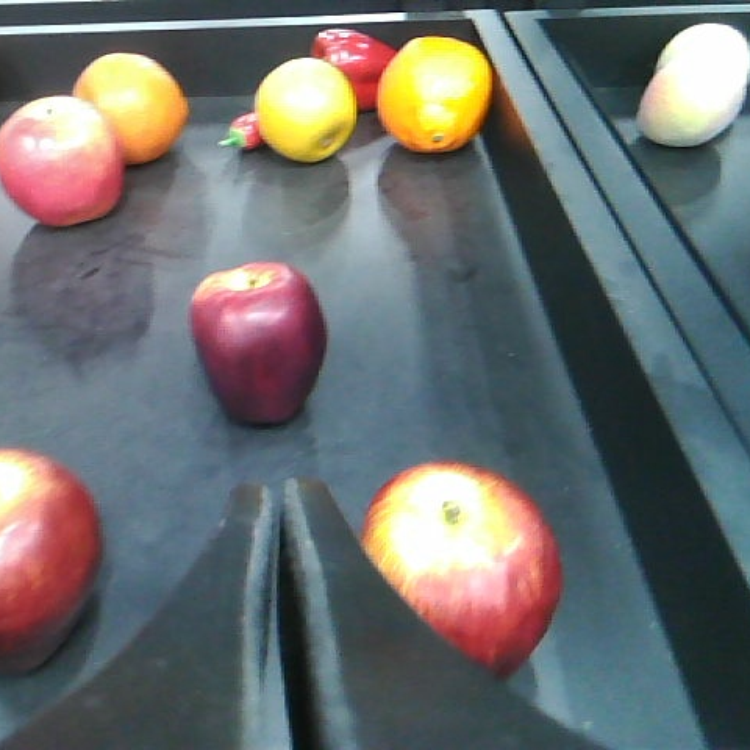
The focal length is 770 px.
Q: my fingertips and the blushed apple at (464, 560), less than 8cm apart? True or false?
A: False
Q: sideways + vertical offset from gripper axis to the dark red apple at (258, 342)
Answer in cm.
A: 0.4cm to the left and 7.4cm down
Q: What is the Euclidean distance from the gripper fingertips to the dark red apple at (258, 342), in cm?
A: 27.4cm
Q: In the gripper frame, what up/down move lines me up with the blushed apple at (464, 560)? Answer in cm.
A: 10.2cm down
